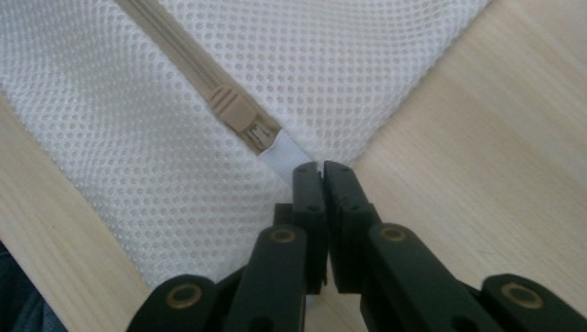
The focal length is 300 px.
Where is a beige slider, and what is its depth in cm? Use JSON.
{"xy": [238, 114], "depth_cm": 10.3}
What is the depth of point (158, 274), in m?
0.100
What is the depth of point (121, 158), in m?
0.112
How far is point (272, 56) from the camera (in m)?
0.110
